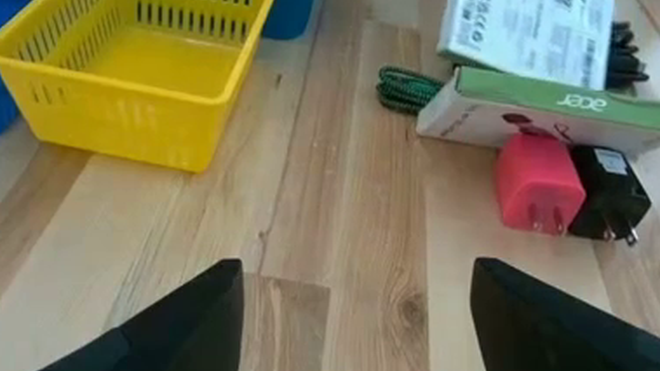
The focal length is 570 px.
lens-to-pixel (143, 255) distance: 0.246 m
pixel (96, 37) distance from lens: 0.336 m
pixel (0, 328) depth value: 0.211 m
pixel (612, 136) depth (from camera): 0.285 m
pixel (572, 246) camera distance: 0.292 m
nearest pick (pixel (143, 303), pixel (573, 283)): Pixel (143, 303)
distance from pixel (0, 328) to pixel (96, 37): 0.192 m
